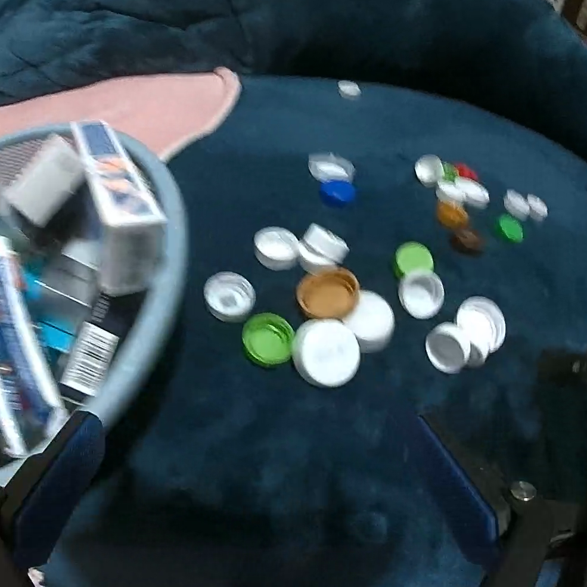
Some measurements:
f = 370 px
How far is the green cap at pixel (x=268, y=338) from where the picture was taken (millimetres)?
I'd estimate 216 mm.
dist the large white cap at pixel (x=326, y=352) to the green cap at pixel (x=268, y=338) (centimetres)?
3.6 cm
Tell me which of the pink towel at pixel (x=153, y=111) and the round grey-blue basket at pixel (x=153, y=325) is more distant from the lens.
The pink towel is deeper.
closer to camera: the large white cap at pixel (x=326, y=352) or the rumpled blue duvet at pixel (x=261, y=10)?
The closer one is the large white cap.
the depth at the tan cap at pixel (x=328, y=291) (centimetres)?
I'd estimate 23.1 cm.
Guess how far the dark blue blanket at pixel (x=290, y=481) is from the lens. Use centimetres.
Roughly 17.7 cm from the viewpoint.
